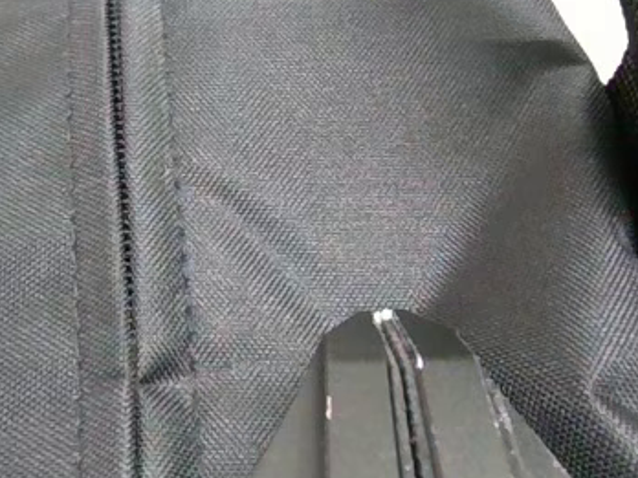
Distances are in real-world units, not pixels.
Distance, the spot at 17,473 to the spot at 70,72? -> approximately 7.0cm
Distance, the spot at 547,206 to the spot at 409,169? -> approximately 2.2cm
Distance, the spot at 294,114 to the spot at 22,367? -> approximately 5.7cm
how far away is the spot at 70,72 from the camera in this shot -> approximately 12.6cm
Which of these two is further from the camera: the spot at 22,367, the spot at 294,114? -> the spot at 294,114
Checking: how far is the spot at 547,206 from my camera right now? -> approximately 10.9cm
Give me the depth of the spot at 409,169. -> approximately 11.5cm
